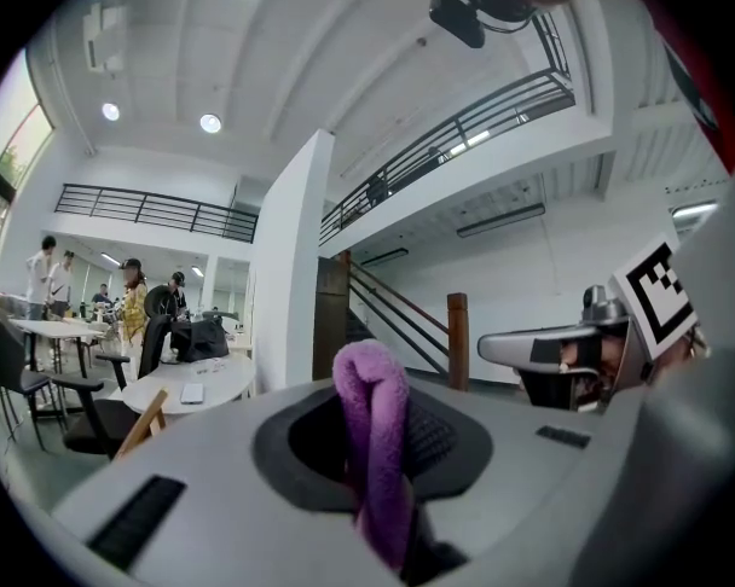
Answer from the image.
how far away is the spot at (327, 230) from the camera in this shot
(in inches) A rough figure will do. The depth is 163 in.
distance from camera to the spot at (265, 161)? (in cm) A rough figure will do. 387 cm or so.
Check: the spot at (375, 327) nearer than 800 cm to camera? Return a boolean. True
